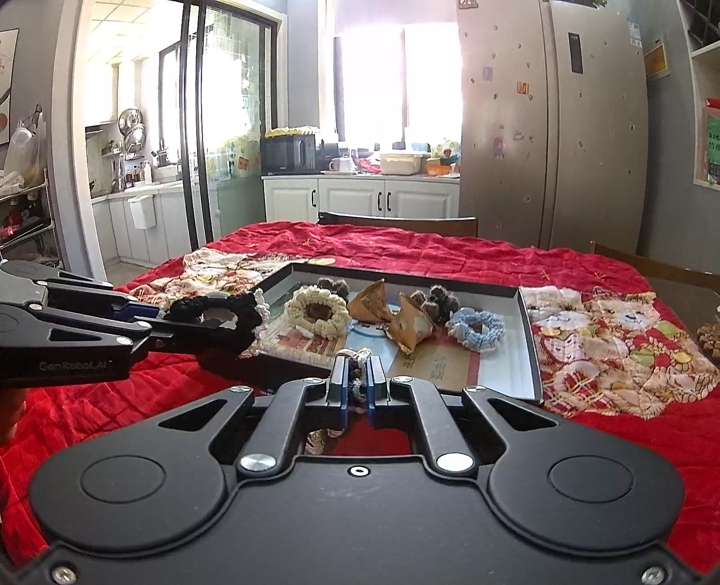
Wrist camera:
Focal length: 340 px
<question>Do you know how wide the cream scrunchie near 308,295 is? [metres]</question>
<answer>For the cream scrunchie near 308,295, the width is 0.072 m.</answer>
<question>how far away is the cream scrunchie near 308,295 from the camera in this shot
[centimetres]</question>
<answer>The cream scrunchie near 308,295 lies at roughly 37.1 cm from the camera.</answer>
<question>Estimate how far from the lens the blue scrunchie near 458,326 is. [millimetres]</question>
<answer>Along the camera's viewing axis, the blue scrunchie near 458,326 is 333 mm out.</answer>
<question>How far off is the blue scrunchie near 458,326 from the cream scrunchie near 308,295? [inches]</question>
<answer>Between the cream scrunchie near 308,295 and the blue scrunchie near 458,326, the distance is 6.5 in.</answer>
